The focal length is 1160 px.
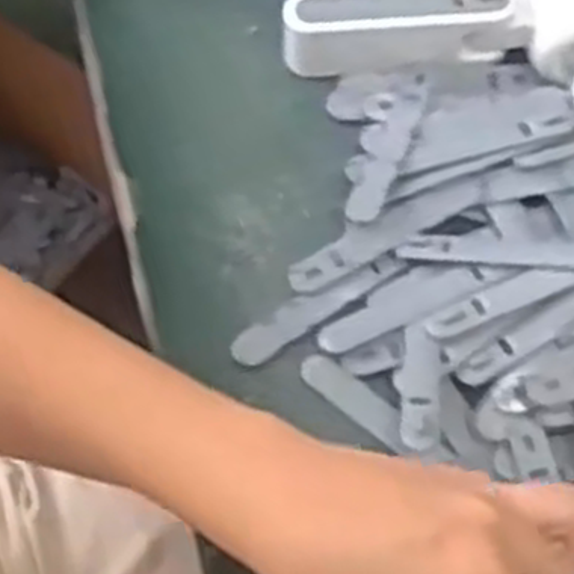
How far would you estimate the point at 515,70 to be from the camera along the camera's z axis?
1.851ft

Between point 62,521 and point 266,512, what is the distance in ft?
0.683

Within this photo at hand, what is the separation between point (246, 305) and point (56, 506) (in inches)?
5.89

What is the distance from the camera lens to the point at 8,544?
0.560 metres

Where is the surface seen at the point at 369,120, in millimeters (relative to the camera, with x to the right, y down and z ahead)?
(38, -78, 543)

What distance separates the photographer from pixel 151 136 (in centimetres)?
54.2

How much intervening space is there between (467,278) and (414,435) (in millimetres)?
83

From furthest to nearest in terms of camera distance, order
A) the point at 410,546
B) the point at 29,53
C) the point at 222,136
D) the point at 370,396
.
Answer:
the point at 29,53 > the point at 222,136 > the point at 370,396 > the point at 410,546

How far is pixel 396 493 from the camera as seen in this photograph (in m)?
0.383

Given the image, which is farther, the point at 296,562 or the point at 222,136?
the point at 222,136

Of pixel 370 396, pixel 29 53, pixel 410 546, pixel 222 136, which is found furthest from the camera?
pixel 29 53

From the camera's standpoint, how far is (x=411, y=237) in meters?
0.513

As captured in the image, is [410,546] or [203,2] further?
[203,2]

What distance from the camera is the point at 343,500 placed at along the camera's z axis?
1.256 ft

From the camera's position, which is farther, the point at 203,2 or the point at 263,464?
the point at 203,2

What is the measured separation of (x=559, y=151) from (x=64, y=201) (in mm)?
843

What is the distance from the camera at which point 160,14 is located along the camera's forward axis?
567mm

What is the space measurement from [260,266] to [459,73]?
138 millimetres

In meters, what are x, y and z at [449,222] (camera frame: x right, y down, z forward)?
(0.072, -0.028, 0.518)

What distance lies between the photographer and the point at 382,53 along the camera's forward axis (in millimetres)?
546

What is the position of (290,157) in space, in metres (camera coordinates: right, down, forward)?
(0.002, -0.060, 0.539)

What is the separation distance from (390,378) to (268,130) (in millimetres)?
134

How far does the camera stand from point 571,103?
53.2 cm
